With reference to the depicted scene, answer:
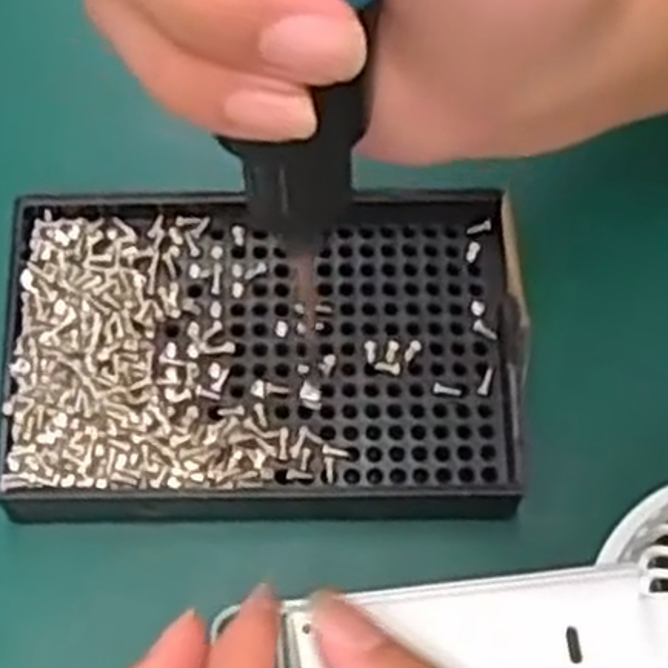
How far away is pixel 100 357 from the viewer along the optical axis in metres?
0.294

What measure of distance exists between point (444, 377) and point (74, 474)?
10.2 centimetres

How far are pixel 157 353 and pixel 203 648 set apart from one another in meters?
0.096

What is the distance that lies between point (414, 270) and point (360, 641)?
0.410 feet

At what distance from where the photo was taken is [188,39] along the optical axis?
7.07 inches

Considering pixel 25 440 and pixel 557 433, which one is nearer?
pixel 25 440

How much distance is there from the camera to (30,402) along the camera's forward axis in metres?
0.282

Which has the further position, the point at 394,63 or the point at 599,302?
the point at 599,302

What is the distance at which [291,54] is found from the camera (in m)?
0.177

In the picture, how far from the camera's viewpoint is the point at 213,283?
0.308 metres

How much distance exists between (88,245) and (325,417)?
0.083m

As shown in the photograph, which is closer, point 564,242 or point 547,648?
point 547,648

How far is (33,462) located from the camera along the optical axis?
0.276 metres

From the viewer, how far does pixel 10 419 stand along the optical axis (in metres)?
0.279

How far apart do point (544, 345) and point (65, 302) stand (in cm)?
13.9

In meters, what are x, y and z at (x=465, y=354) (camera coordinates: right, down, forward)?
(0.036, 0.006, 0.303)

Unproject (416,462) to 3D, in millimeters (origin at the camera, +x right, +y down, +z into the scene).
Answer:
(22, 34, 289)

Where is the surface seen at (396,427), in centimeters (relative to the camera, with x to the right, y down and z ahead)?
(1.7, 2.5, 29.3)

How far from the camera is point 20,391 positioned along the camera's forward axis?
0.930 feet

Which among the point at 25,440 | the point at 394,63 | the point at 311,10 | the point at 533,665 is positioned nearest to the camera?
the point at 311,10

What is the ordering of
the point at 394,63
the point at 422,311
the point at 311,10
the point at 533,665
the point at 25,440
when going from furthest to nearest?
the point at 422,311
the point at 25,440
the point at 533,665
the point at 394,63
the point at 311,10

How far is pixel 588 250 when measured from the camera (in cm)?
33.3
